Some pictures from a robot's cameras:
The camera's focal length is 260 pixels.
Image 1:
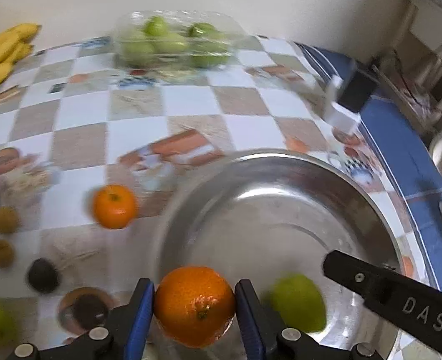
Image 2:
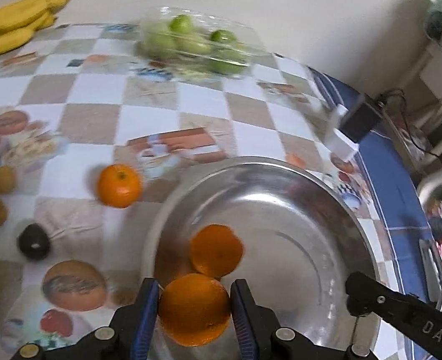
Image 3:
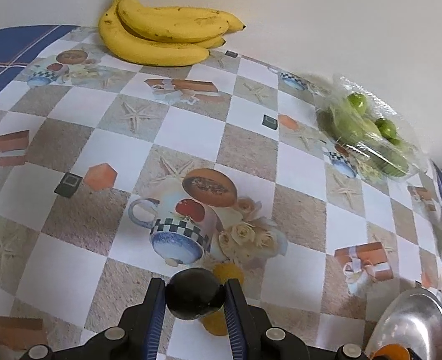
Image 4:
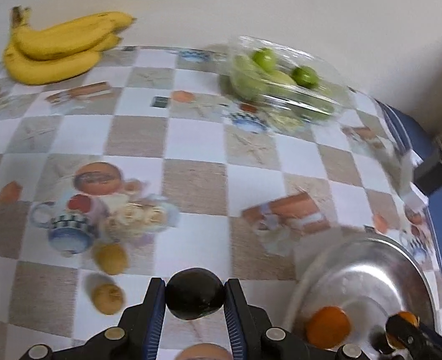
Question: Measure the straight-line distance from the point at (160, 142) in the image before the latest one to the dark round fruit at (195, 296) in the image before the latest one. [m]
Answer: 0.190 m.

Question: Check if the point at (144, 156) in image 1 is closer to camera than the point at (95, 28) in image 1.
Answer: Yes.

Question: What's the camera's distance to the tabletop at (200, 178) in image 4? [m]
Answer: 0.261 m.

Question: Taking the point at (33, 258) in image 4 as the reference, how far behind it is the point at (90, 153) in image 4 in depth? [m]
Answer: 0.073 m.

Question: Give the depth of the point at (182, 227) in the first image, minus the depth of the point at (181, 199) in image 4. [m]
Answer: -0.053 m.

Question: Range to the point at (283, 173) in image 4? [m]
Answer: 0.292 m.

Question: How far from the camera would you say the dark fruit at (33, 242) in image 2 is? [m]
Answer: 0.144 m.

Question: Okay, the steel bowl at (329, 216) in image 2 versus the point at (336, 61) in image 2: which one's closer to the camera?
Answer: The steel bowl at (329, 216) in image 2.

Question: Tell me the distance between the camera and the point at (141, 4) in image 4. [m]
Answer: 0.340 m.

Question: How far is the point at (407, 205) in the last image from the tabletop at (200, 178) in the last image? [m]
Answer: 0.331 m.

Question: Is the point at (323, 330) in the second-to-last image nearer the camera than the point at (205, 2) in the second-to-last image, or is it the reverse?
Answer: The point at (323, 330) in the second-to-last image.

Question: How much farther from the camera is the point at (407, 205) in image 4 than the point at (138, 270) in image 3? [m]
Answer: 0.144 m.

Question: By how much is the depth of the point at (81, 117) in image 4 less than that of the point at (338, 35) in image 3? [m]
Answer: 0.079 m.

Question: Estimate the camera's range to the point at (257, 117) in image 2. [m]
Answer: 0.338 m.

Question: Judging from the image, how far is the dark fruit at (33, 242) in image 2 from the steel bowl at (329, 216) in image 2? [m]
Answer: 0.279 m.

